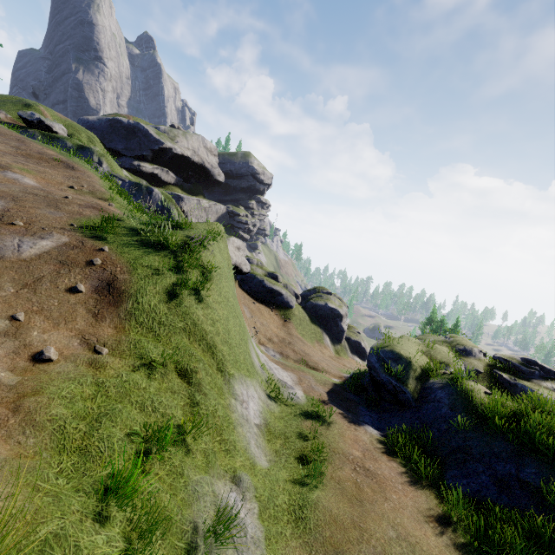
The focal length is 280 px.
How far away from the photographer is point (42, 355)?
4.96 m

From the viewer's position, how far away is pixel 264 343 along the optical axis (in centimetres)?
2167

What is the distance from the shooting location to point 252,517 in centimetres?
600

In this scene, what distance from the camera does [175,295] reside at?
8.35m

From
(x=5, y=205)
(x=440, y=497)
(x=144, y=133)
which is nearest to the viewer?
(x=440, y=497)

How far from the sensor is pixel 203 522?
4785 millimetres

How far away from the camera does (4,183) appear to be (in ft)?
35.6

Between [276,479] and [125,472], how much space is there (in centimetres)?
474

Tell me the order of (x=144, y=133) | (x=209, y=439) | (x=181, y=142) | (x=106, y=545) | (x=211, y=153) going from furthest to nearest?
1. (x=211, y=153)
2. (x=181, y=142)
3. (x=144, y=133)
4. (x=209, y=439)
5. (x=106, y=545)

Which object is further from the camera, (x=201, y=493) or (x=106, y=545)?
(x=201, y=493)

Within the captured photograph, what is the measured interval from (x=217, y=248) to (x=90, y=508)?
37.5 feet

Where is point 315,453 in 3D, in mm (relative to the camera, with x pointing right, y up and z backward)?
(1261, -5868, -9273)

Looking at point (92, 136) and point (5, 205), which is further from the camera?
point (92, 136)

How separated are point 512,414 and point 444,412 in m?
2.17

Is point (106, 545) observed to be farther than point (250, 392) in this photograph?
No

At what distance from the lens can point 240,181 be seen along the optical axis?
234ft

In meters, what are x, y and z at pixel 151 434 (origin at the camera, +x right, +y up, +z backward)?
(-2.38, -2.95, -5.23)

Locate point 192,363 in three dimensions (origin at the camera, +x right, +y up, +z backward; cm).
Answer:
(-221, -226, -726)

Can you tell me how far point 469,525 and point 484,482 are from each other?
63.8 inches

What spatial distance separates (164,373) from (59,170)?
16.4 metres

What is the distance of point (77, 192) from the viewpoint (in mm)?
14094

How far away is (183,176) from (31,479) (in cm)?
6274

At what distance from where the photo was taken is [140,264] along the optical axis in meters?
8.35
